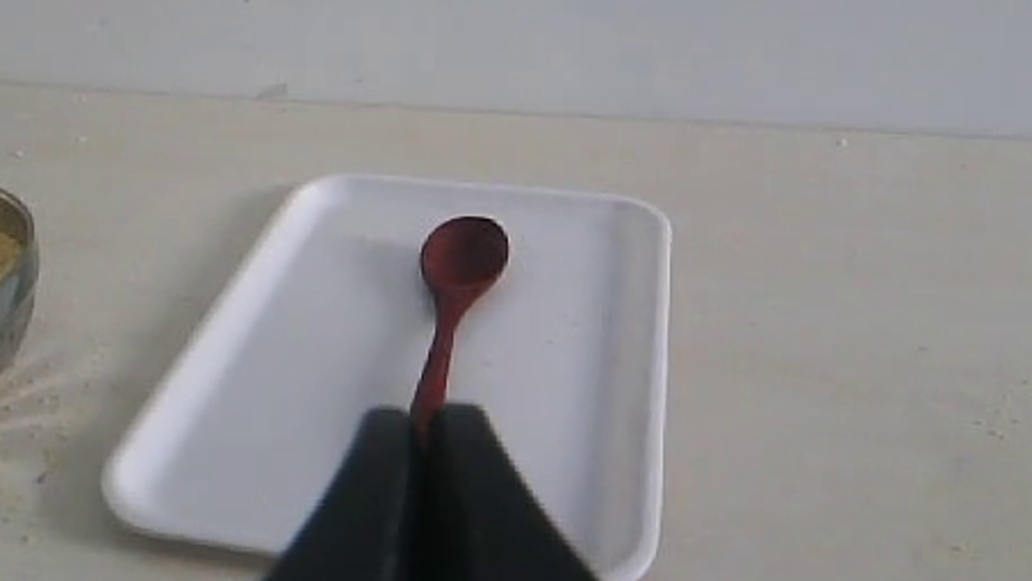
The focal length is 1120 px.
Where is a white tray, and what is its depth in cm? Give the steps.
Pixel: (315, 336)
Edges: (184, 349), (663, 397)
Span in the image = √((663 - 184)² + (397 - 349)²) = 481 px
Real span ≈ 19.7 cm
Distance from the camera = focal length × real span / span in the image = 1120 × 19.7 / 481 = 45.9 cm
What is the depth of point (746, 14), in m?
0.646
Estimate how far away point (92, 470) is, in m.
0.422
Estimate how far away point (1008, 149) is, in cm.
65.3
